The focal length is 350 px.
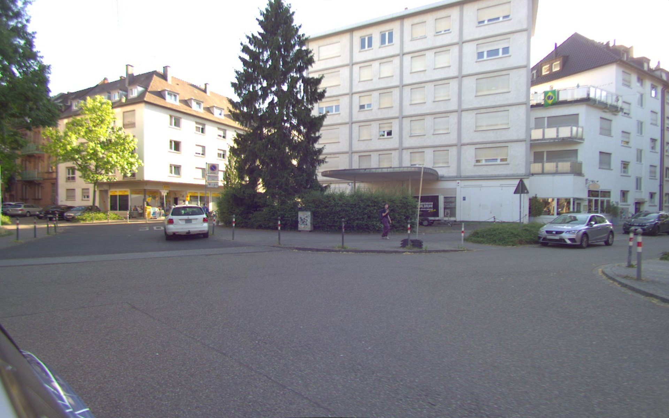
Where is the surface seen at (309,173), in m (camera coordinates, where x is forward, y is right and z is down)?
(21.44, -1.21, -2.04)

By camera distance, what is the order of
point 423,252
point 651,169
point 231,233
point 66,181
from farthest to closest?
point 66,181 → point 651,169 → point 231,233 → point 423,252

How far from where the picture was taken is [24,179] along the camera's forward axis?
48222 mm

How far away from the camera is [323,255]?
10689 millimetres

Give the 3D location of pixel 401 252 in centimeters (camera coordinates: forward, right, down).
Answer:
(1215, 252, 150)

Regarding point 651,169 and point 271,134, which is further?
point 651,169

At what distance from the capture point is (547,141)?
29.7 meters

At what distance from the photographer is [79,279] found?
22.6ft

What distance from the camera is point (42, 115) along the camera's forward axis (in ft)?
54.3

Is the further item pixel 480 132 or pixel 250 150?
pixel 480 132

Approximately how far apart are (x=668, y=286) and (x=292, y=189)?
16.6 meters

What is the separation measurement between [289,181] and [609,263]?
1446cm

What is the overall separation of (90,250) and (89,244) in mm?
1855

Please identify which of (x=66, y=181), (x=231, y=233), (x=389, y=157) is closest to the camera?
(x=231, y=233)

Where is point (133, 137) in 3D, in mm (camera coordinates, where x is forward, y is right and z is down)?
(34197, -19298, -6706)

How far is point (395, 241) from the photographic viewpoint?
581 inches

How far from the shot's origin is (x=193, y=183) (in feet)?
141

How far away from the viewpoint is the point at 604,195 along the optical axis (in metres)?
32.7

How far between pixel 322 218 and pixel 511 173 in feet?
60.1

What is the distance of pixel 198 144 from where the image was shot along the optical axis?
4382cm

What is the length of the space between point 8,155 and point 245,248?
52.1m

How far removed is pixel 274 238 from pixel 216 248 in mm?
3270

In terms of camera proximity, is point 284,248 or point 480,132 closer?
point 284,248
